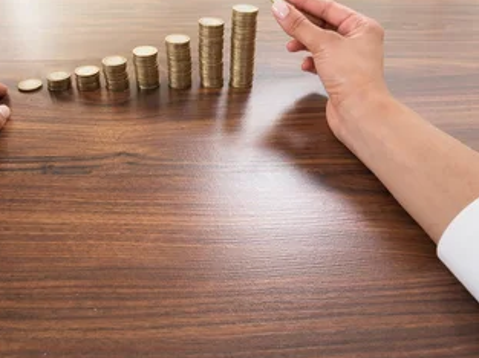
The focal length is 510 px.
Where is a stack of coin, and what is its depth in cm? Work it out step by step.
Position in the image: (242, 45)
Edge pixels: (241, 86), (245, 5)
Apparent span = sqrt((245 - 241)^2 + (86 - 5)^2) = 81 px
Actual span: about 8.7 cm
Depth = focal length * actual span / apparent span = 510 * 8.7 / 81 = 54.8 cm
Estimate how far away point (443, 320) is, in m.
0.334
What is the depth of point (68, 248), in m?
0.371
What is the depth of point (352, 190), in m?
0.427
